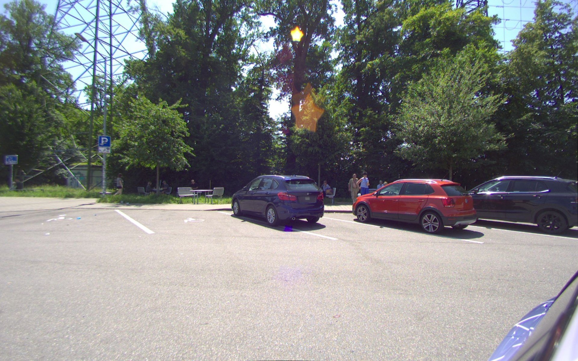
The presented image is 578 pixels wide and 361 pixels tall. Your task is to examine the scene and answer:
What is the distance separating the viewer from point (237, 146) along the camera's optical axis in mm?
26531

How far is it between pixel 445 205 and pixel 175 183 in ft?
82.7

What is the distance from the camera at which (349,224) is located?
9717mm

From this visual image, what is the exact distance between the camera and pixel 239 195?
1132 cm

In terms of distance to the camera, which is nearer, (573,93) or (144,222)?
(144,222)

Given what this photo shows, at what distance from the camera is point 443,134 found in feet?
53.1

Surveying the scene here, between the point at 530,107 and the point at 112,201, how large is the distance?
28.1 meters

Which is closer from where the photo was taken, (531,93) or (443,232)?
(443,232)

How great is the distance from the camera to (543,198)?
8.57 meters

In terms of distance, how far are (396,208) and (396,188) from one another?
1153mm

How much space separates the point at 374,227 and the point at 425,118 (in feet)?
39.8

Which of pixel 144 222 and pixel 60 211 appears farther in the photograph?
pixel 60 211

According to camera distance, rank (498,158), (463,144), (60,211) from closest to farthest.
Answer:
(60,211), (463,144), (498,158)

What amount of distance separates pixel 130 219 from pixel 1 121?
25082 mm

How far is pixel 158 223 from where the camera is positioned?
9.48 metres

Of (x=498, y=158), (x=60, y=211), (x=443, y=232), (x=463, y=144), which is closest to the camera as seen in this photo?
(x=443, y=232)

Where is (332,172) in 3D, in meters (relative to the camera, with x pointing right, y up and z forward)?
(4.23, 0.39, 26.84)

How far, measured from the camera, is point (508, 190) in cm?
937

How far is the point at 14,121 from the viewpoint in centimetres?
2788

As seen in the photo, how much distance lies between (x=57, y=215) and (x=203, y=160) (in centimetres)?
1497

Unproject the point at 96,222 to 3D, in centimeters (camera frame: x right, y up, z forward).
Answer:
(-616, -141, 975)

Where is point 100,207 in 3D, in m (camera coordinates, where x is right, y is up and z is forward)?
(-8.69, -1.38, 14.03)

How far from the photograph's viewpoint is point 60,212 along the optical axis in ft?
40.5
